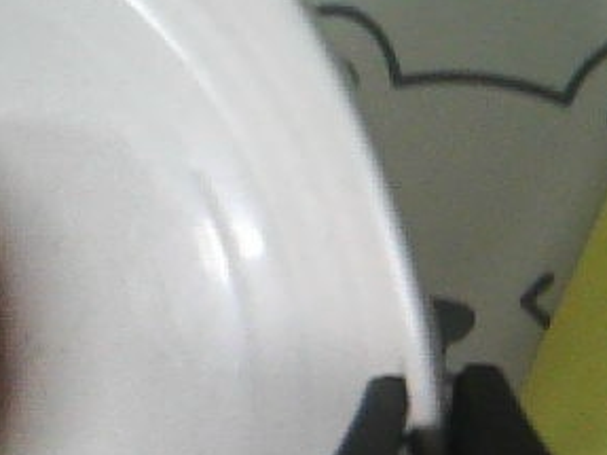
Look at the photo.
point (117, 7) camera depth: 14.9 cm
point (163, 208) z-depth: 15.3 cm
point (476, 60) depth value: 20.3 cm
